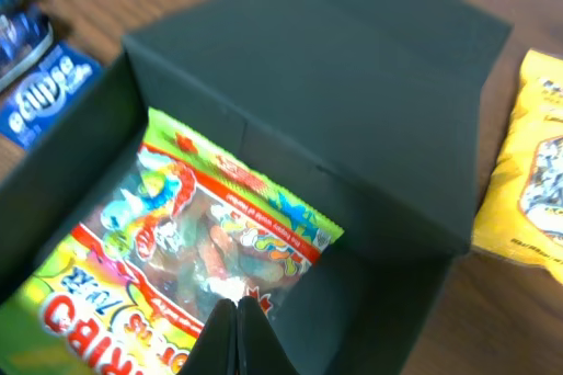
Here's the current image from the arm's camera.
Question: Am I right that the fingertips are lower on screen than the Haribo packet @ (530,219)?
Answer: yes

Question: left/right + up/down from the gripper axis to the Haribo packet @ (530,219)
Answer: right 192 mm / down 37 mm

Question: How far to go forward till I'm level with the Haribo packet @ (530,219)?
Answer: about 129 mm

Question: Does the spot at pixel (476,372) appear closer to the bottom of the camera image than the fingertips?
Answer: yes

